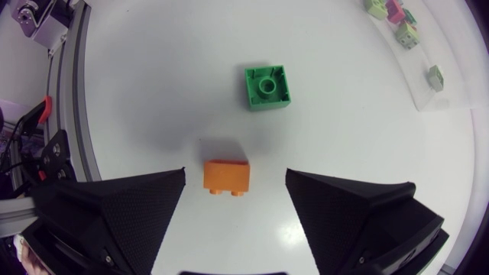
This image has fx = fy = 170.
Q1. With a gradient filter shading the upper part of the frame, which of the green brick at pixel (269, 95) or the orange brick at pixel (226, 173) receives heavier shading?
A1. the green brick

Q2. If pixel rows were numbered from the bottom of the photo upward, which of the orange brick at pixel (226, 173) or the green brick at pixel (269, 95) would sit on a lower-numbered row?
A2. the orange brick

